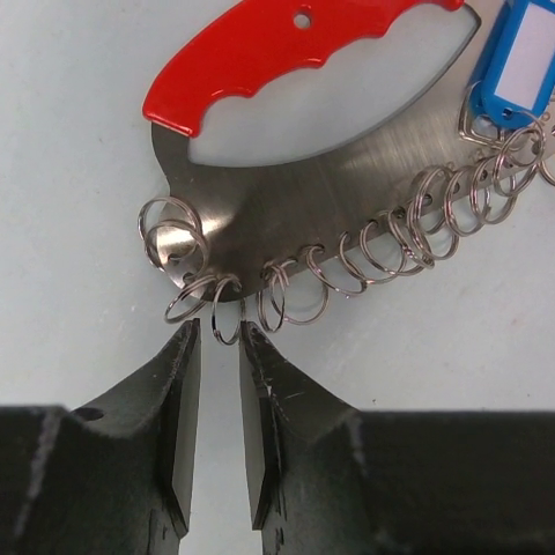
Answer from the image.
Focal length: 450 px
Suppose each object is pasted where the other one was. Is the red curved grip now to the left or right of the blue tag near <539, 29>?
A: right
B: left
A
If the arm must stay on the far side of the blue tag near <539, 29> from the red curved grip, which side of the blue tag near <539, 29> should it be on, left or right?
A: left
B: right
B
